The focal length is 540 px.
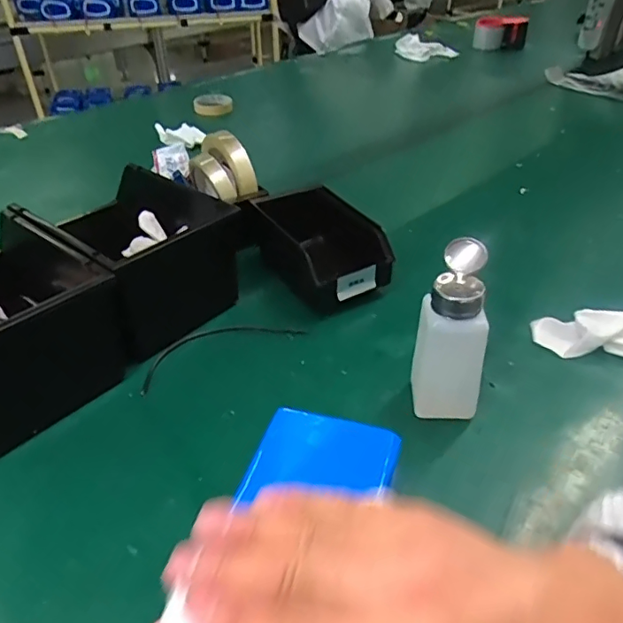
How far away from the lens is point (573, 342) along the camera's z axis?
53.2 centimetres

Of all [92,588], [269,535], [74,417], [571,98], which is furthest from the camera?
[571,98]

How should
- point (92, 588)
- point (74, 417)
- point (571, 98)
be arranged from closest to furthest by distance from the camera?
1. point (92, 588)
2. point (74, 417)
3. point (571, 98)

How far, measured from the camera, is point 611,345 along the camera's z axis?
52.5 centimetres

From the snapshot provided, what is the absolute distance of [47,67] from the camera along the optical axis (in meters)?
2.377

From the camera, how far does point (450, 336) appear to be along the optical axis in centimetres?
42.4

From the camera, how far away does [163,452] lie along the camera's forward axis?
45.3 centimetres

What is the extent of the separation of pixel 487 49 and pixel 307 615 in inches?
48.45

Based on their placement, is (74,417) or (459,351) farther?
(74,417)

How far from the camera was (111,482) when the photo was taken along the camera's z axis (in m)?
0.429

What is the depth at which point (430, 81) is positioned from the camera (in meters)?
1.235

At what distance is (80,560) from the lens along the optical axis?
0.377 m

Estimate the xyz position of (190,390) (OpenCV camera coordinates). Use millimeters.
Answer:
(-112, 74, 503)

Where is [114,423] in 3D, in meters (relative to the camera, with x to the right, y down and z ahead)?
(-0.173, 0.099, 0.476)

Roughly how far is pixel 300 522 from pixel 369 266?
0.382m

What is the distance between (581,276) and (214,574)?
616 mm

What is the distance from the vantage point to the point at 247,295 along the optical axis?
2.001 ft

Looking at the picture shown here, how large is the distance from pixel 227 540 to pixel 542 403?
0.363 metres

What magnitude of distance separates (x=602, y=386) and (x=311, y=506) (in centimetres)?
39.0

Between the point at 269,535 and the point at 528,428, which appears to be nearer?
the point at 269,535

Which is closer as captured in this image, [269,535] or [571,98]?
[269,535]

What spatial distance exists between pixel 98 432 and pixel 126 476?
5.7cm

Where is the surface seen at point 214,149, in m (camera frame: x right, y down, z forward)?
(-0.118, -0.198, 0.659)
